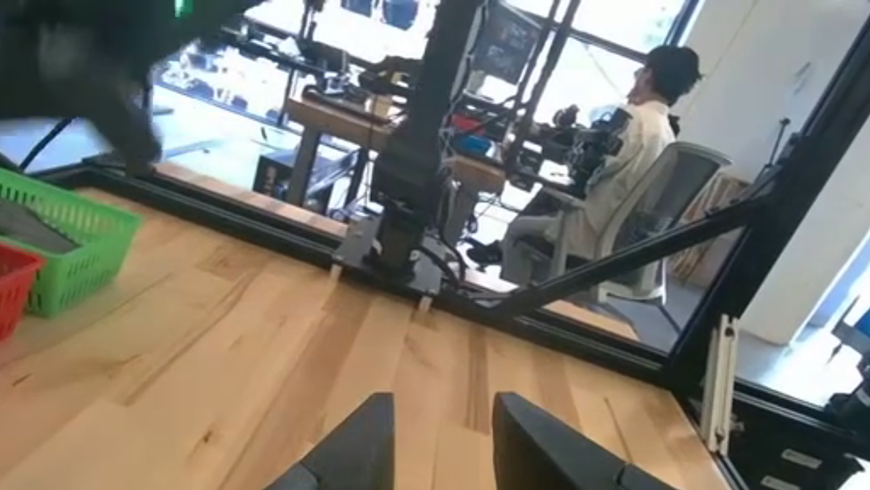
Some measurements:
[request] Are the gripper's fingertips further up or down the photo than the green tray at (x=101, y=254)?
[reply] down
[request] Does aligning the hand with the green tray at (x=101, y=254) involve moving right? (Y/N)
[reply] N
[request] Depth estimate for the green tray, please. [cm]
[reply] 42.4 centimetres
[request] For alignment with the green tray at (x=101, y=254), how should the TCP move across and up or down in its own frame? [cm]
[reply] 24.4 centimetres to the left, 4.8 centimetres down
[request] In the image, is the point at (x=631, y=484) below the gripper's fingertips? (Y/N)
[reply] Y
